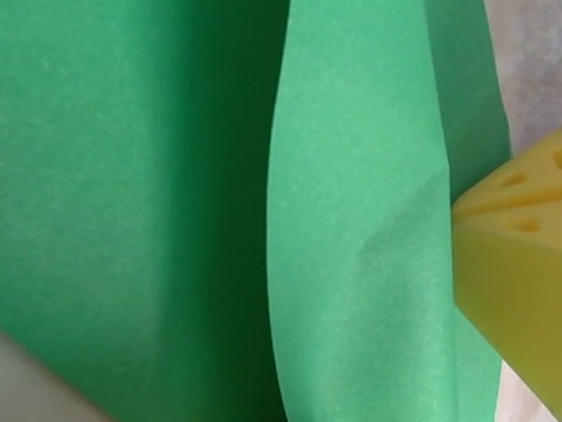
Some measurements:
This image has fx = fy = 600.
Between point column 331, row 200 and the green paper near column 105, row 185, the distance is 3.5 cm.
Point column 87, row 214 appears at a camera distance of 6.1 cm.
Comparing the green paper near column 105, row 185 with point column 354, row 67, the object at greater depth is point column 354, row 67.
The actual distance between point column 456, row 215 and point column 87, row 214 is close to 7.1 cm.
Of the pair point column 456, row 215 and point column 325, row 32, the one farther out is point column 456, row 215.
